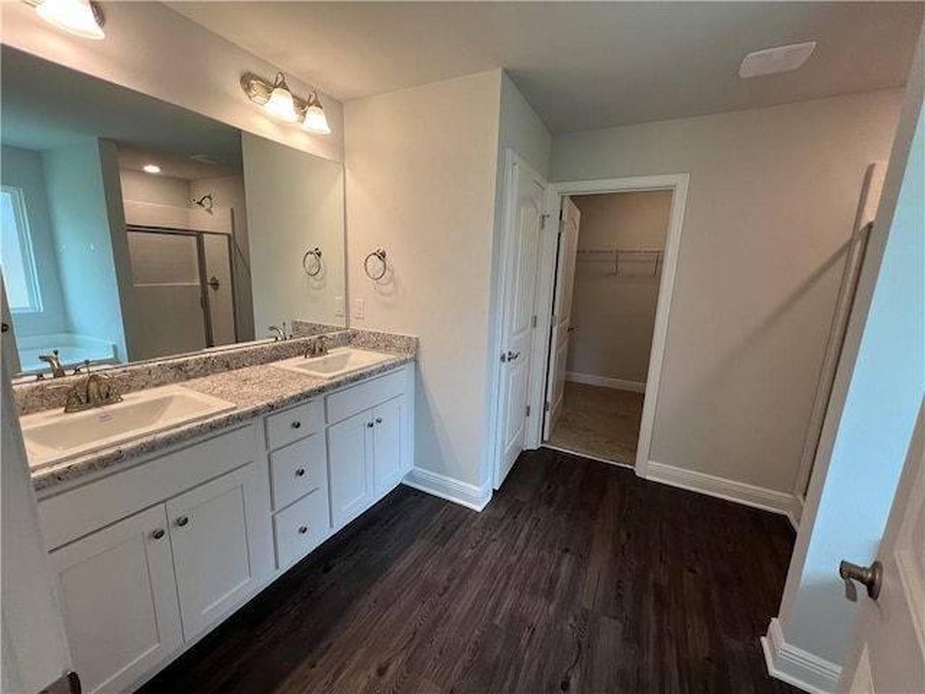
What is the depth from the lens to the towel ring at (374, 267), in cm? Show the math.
Edges: (377, 248), (377, 281)
Real size across the view ≈ 20.7 cm
Size in the image = 281 - 248 = 33 px
Focal length ≈ 390 px
Distance = focal length * real size / size in the image = 390 * 20.7 / 33 = 244.6 cm
